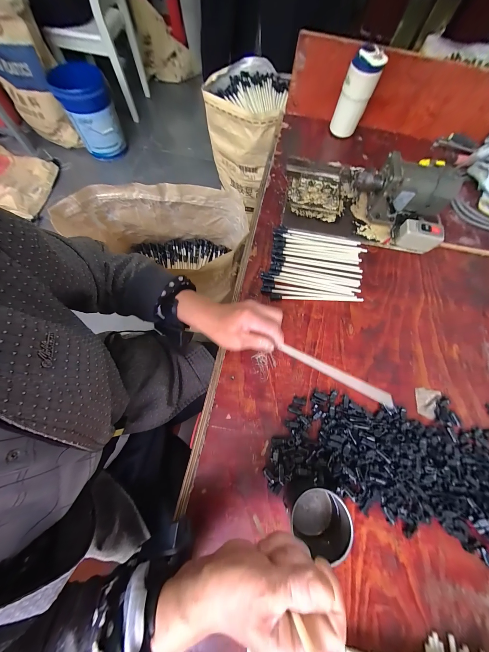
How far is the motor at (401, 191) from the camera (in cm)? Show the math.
Endpoints: (354, 187), (461, 173)
True span: about 25.3 cm
Span in pixels = sqrt((461 - 354)^2 + (187 - 173)^2) = 108 px
Focal length: about 210 px
Depth = focal length * true span / span in pixels = 210 * 25.3 / 108 = 49.2 cm
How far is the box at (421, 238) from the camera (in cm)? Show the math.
Endpoints: (394, 238), (444, 238)
True span: about 11.5 cm
Span in pixels = 444 - 394 = 50 px
Depth = focal length * true span / span in pixels = 210 * 11.5 / 50 = 48.3 cm
